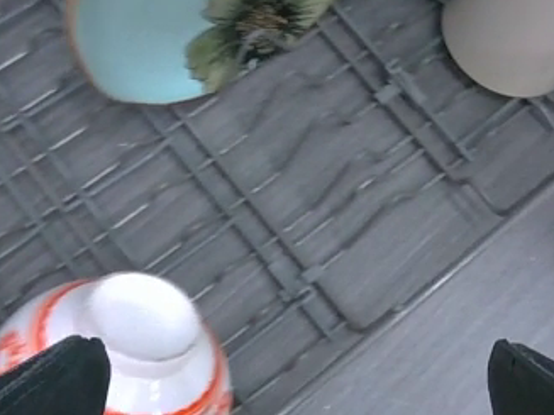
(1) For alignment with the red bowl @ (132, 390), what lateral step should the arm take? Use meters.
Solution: left by 0.065
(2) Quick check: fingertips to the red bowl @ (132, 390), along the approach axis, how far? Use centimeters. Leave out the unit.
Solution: 4.9
